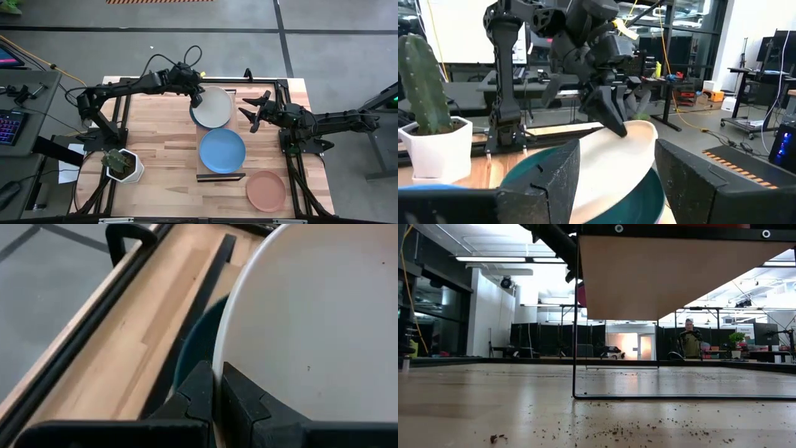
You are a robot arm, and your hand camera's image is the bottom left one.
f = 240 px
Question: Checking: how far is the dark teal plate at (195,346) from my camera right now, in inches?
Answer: The distance from the camera to the dark teal plate at (195,346) is 6.3 in.

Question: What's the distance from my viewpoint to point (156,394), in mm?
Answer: From where the picture was taken, point (156,394) is about 322 mm away.

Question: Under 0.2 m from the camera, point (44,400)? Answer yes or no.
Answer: No

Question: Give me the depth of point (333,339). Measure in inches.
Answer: The distance from the camera to point (333,339) is 5.8 in.

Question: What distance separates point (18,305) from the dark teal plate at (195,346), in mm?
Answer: The straight-line distance between point (18,305) and the dark teal plate at (195,346) is 1499 mm.

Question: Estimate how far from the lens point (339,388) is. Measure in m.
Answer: Point (339,388) sits 0.149 m from the camera.

